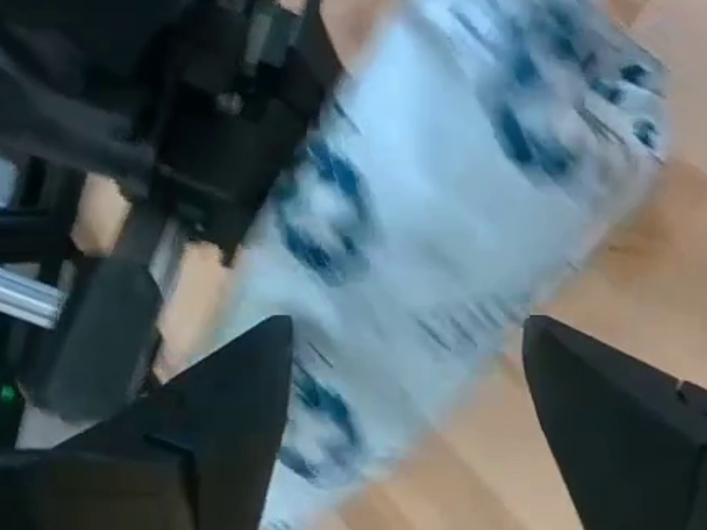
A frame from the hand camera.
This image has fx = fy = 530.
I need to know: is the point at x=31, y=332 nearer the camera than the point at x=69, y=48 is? No.
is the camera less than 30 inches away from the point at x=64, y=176 Yes.
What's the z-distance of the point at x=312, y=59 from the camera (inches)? 5.9
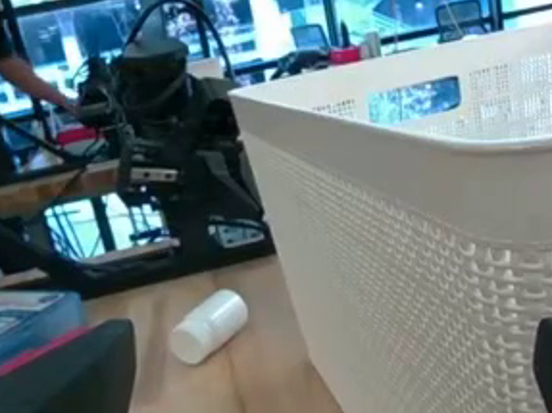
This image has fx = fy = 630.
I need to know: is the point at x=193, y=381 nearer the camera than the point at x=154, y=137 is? Yes.
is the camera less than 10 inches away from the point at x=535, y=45 No.
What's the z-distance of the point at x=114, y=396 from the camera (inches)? 3.7
